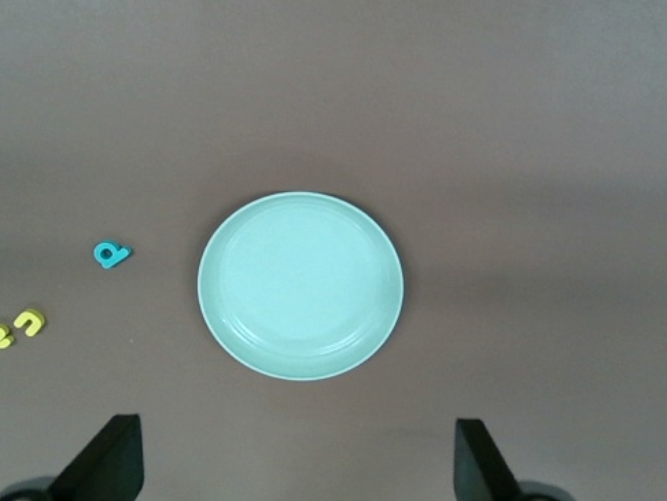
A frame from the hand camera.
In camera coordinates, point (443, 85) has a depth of 47.6 cm.
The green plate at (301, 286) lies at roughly 53.6 cm from the camera.
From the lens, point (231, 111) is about 48.3 cm away.
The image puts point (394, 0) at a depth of 45.2 cm.
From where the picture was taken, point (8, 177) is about 50.2 cm away.
